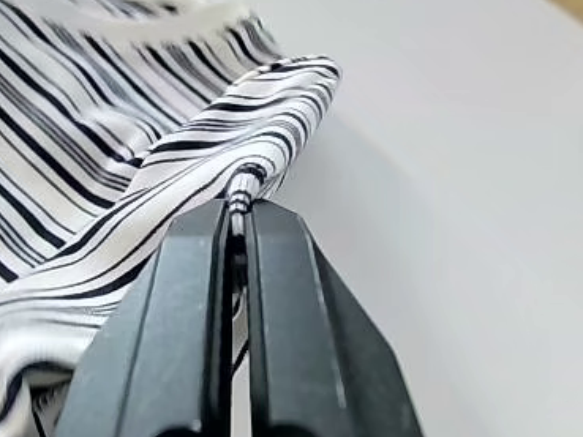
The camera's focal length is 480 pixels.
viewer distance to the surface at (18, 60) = 7.2 in
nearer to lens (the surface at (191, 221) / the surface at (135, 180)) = The surface at (191, 221)
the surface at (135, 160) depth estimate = 6.7 in
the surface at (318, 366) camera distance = 2.5 in
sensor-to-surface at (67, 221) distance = 6.0 in
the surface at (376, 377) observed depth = 2.5 in
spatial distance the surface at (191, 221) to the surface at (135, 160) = 3.7 in
